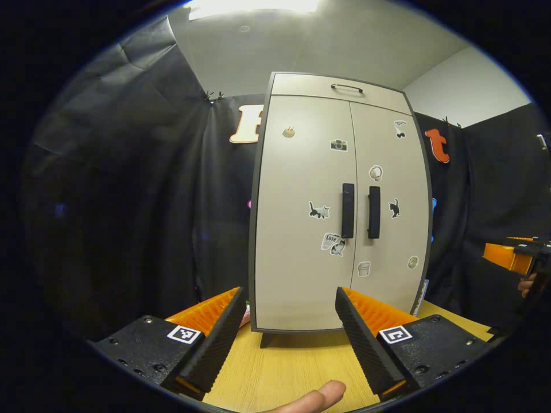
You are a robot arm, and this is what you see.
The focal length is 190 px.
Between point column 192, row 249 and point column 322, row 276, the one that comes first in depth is point column 322, row 276.
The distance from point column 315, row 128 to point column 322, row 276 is forty-five centimetres.
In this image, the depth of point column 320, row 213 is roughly forty-three centimetres.
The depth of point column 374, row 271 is forty-one centimetres.
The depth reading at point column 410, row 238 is forty centimetres.
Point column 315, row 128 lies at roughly forty-six centimetres from the camera.
